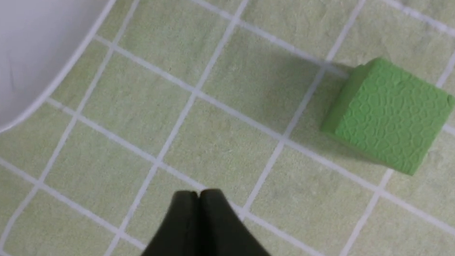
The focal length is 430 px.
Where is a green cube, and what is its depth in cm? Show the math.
Location: (391, 110)
Opposite edges: (364, 155), (411, 74)
Size in pixels = √((411 − 364)² + (155 − 74)²) = 94 px
Real size ≈ 3.6 cm
Distance = focal length × real size / size in pixels = 430 × 3.6 / 94 = 16.5 cm
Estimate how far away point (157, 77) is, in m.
0.219
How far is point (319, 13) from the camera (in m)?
0.209
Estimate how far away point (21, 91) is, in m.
0.223
